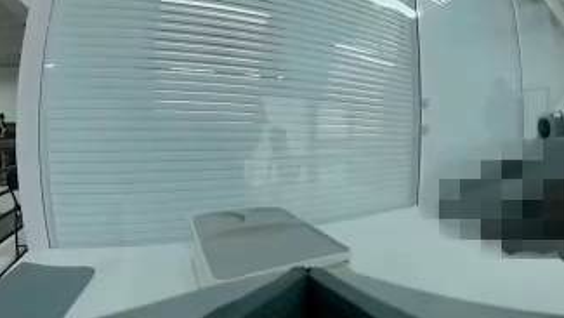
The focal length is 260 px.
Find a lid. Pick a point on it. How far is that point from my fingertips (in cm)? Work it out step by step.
Where the fingertips would meet: at (319, 257), depth ≈ 11.0 cm
Lid: at (264, 242), depth ≈ 38.2 cm
Ahead = object depth - fingertip depth = 38.2 - 11.0 = 27.2 cm
Right of the fingertips ≈ -6.4 cm
Down from the fingertips ≈ 10.7 cm
Straight-line distance = √(ahead² + right² + down²) = √(27.2² + (-6.4)² + 10.7²) = 29.9 cm
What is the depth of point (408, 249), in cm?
51.4
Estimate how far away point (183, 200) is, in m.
0.53
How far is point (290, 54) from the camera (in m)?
0.64
